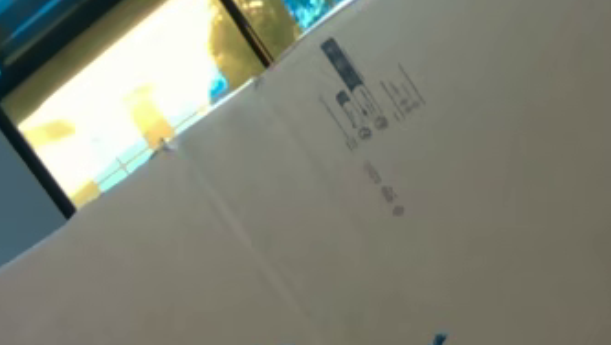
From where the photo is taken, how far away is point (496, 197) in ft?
2.28

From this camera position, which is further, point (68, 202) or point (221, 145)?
point (68, 202)

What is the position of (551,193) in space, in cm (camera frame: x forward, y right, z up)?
(67.7, 29.0, -2.5)

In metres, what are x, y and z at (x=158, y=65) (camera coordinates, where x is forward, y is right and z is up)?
(2.910, -0.690, 0.513)

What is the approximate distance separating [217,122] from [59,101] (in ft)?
8.38

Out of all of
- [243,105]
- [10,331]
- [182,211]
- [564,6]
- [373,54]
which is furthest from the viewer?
[10,331]

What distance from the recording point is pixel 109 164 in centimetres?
305.2

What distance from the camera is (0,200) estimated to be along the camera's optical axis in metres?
3.03

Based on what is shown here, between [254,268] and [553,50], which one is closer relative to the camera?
[553,50]

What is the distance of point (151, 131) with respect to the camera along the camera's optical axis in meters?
2.98

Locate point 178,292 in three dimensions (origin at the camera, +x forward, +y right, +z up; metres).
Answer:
(0.837, -0.170, -0.164)

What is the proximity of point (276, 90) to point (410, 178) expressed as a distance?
0.20 metres

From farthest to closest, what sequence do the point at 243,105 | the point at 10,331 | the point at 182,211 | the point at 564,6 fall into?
the point at 10,331 > the point at 182,211 > the point at 243,105 > the point at 564,6

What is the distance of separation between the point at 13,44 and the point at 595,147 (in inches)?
119.79

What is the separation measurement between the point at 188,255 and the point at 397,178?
30.5 cm

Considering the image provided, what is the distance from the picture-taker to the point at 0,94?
312.4cm

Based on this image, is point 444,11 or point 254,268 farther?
point 254,268

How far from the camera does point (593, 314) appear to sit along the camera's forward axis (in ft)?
2.28

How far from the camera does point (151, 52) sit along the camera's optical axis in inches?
114.42

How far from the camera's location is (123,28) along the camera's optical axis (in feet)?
9.56

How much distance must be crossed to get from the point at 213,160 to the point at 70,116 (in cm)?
251.5

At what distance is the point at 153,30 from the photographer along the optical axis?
2882 millimetres

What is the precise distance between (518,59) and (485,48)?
39 mm
